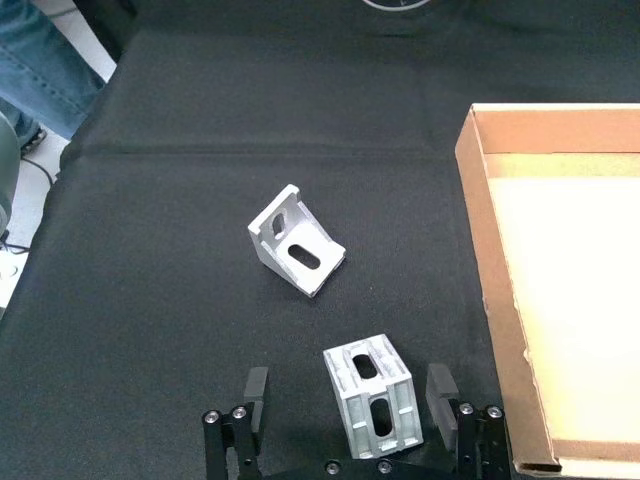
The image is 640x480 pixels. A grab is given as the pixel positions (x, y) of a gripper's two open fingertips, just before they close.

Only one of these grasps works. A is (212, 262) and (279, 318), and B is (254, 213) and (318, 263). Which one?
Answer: B

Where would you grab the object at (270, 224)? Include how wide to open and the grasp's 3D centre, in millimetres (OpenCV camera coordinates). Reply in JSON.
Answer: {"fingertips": [[255, 286], [321, 203]], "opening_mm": 65, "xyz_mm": [-17, 1, 230]}

